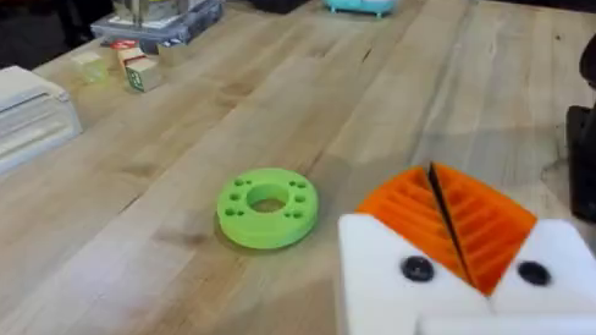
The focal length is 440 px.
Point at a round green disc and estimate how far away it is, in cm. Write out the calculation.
Pixel: (266, 203)
Edge pixels: (218, 209), (316, 209)
Size in the image = 316 − 218 = 98 px
Actual size ≈ 8.5 cm
Distance from the camera = focal length × actual size ÷ size in the image = 440 × 8.5 ÷ 98 = 38.2 cm
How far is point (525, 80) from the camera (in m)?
0.611
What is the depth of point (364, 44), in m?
0.698
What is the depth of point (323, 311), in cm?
32.4
